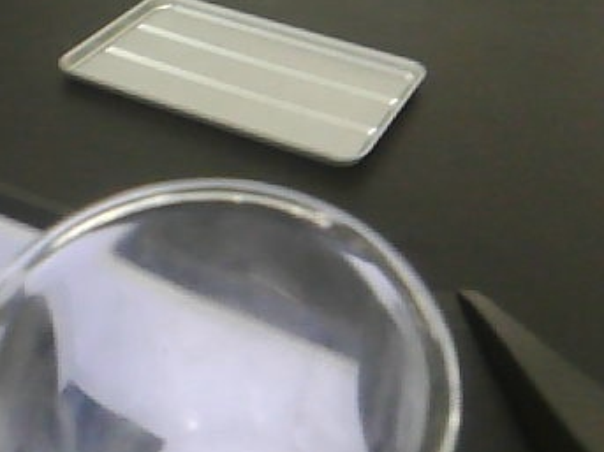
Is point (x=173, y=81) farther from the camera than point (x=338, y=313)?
Yep
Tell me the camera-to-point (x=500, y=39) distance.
27.8 inches
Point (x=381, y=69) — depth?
25.3 inches
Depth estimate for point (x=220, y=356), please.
4.8 inches
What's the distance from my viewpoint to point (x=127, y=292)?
4.6 inches
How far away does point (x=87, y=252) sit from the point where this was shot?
4.5 inches
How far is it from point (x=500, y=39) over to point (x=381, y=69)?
4.9 inches
